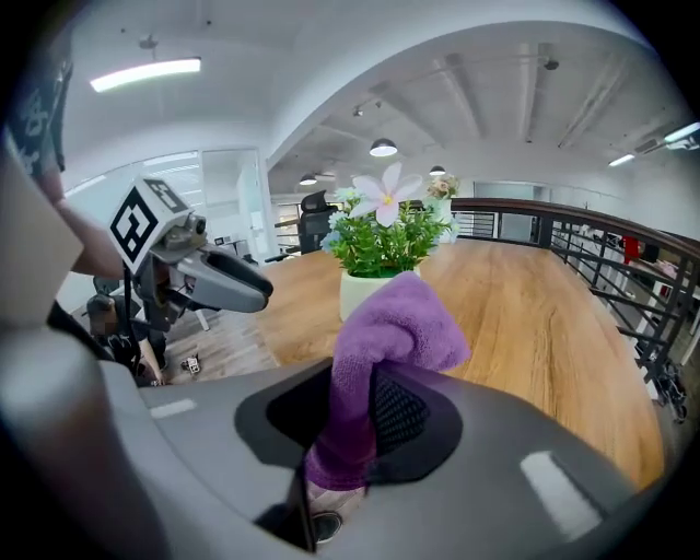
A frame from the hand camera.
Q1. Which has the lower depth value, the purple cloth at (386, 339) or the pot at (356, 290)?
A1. the purple cloth

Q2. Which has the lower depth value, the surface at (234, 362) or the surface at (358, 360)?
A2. the surface at (358, 360)

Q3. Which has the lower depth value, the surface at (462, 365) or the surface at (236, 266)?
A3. the surface at (462, 365)

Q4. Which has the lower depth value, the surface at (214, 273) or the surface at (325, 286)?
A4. the surface at (214, 273)

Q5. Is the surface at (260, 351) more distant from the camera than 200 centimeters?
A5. no

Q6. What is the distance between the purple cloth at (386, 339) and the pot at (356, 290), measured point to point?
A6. 12.0 centimeters

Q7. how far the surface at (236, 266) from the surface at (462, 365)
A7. 30.3 centimeters

